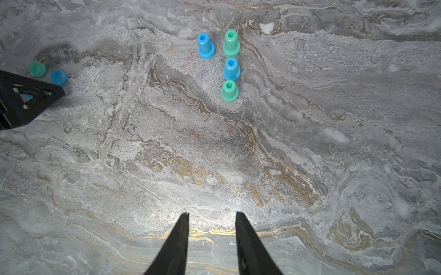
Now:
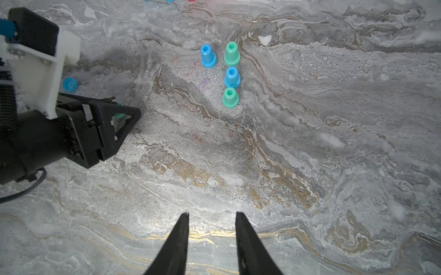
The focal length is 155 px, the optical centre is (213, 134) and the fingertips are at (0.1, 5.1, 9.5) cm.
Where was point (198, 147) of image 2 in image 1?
[195, 143]
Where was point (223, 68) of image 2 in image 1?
[222, 59]
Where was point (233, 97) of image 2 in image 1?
[232, 91]
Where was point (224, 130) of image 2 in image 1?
[224, 125]
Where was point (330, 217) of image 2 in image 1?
[333, 215]
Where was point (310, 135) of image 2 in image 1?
[313, 130]
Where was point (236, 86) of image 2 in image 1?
[236, 78]
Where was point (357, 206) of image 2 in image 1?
[360, 203]
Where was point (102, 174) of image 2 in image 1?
[96, 172]
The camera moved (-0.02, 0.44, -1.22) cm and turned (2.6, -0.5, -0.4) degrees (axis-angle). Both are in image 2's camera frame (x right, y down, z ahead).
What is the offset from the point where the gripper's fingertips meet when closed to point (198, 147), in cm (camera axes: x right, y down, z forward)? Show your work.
In image 1: (195, 143)
Lens distortion: small
Corrected for the turn = (195, 143) rotated by (-2.6, 0.5, 0.4) degrees = (196, 150)
Shift in y = 150 - 147 = 3 px, too small to triangulate
Depth ≈ 25.2 cm
Right of the camera ≈ -2.6 cm
Down from the camera ≈ 2.0 cm
Offset = (right, down, depth) - fingertips = (-2.6, 2.0, 25.2) - (0.1, 5.1, 9.5) = (-2.7, -3.1, 15.7) cm
If I closed now, would that point be between the fingertips? no
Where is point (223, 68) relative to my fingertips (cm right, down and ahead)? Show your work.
In image 1: (222, 59)
Lens distortion: small
Corrected for the turn = (222, 59) rotated by (-2.6, 0.5, 0.4) degrees = (224, 68)
Shift in x = 224 - 223 = 1 px, too small to triangulate
Depth ≈ 26.1 cm
Right of the camera ≈ 1.7 cm
Down from the camera ≈ -10.4 cm
Offset = (right, down, depth) - fingertips = (1.7, -10.4, 26.1) - (0.1, 5.1, 9.5) = (1.6, -15.5, 16.6) cm
If I closed now, would that point be between the fingertips? no
